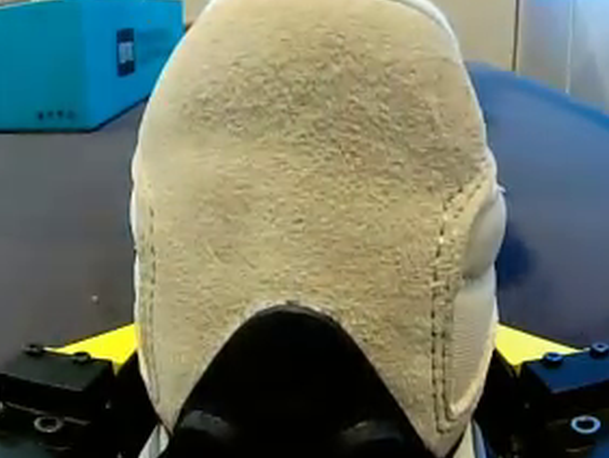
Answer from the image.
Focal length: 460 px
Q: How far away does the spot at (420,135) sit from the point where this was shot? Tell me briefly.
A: The depth is 68 mm.
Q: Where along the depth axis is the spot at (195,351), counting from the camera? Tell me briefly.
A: 77 mm or so.
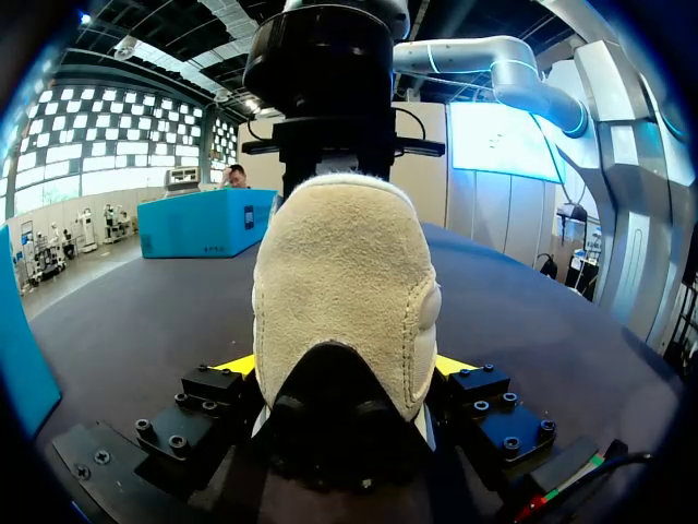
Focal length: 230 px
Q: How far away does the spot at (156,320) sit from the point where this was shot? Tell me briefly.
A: The depth is 187 mm.
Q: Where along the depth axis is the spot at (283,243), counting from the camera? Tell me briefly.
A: 65 mm or so.
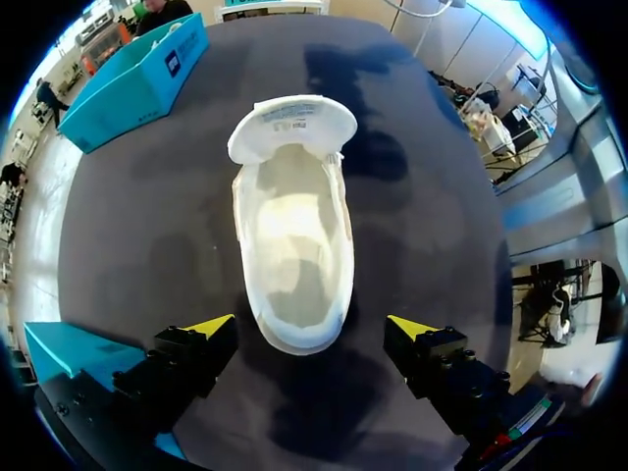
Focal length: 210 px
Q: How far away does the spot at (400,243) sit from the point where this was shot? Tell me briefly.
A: The depth is 253 mm.
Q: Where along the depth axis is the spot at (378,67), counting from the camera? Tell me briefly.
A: 349 mm or so.
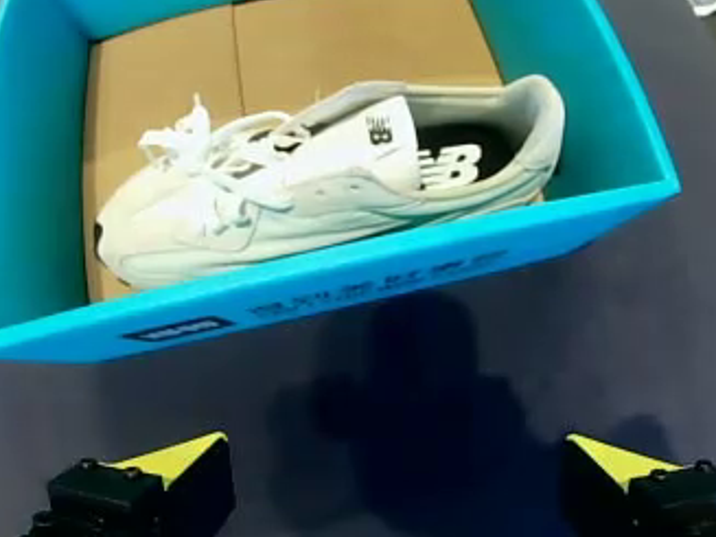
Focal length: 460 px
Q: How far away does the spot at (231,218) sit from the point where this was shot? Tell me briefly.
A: The depth is 229 mm.
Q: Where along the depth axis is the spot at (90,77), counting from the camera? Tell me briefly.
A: 339 mm or so.
